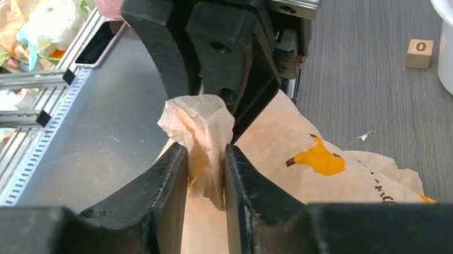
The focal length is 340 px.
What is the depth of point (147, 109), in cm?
63.3
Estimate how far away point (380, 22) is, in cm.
57.2
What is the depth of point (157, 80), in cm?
67.2
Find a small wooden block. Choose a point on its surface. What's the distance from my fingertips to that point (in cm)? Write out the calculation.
Where the fingertips would meet: pixel (202, 149), depth ≈ 14.9 cm
Small wooden block: pixel (420, 49), depth ≈ 48.0 cm
Ahead = object depth - fingertip depth = 48.0 - 14.9 = 33.1 cm
Right of the fingertips ≈ 30.5 cm
Down from the fingertips ≈ -10.5 cm
Distance = √(ahead² + right² + down²) = √(33.1² + 30.5² + (-10.5)²) = 46.2 cm
